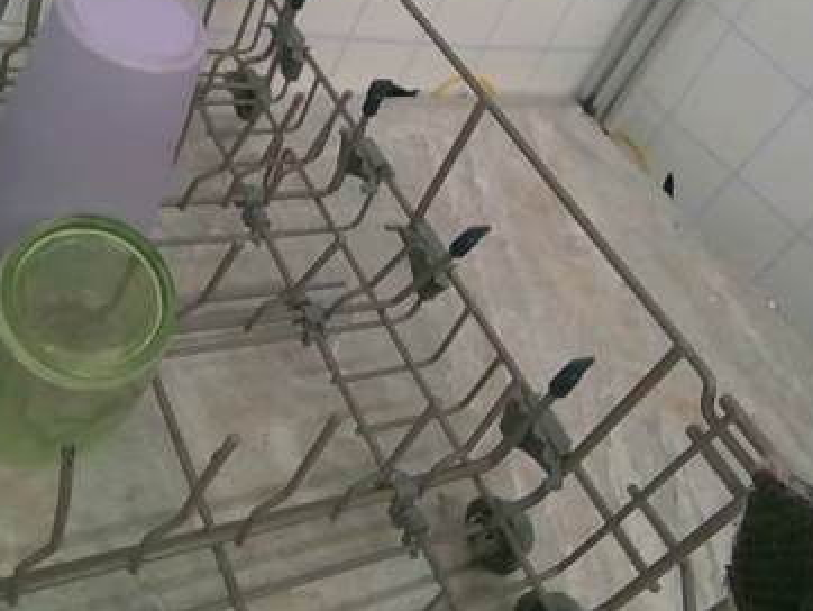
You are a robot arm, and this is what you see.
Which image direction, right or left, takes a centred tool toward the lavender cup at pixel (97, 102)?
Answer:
left
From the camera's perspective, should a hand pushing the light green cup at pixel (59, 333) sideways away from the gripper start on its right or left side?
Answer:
right
